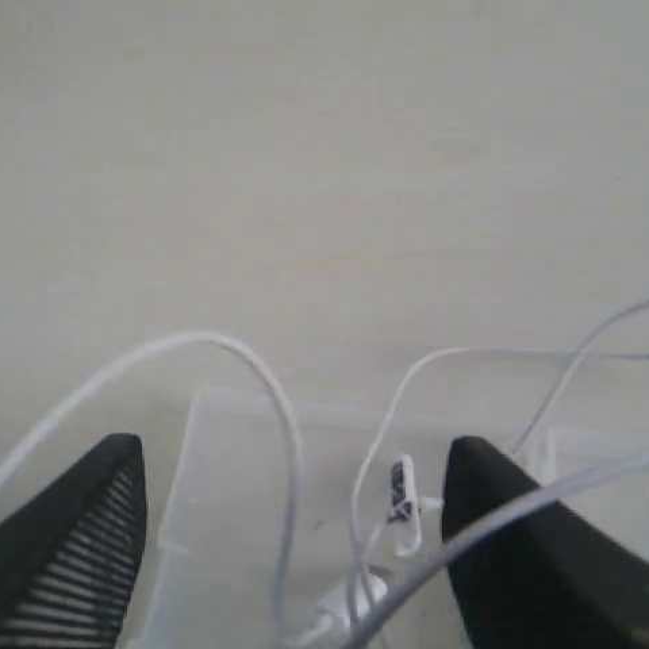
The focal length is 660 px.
Prompt: With respect to the gripper, is the earbud at x=402, y=503 located on the left or on the right? Tell me briefly.
Response: My answer: right.

Prompt: How far ahead, along the approach direction, is the earbud at x=402, y=503 from the gripper fingers? Tell me briefly.
Response: About 4.8 cm, forward only.

Prompt: What vertical correction in the tool frame aligns the tool tip with the earbud at x=402, y=503? Tell me briefly.
Response: Around 4.3 cm down, I think.

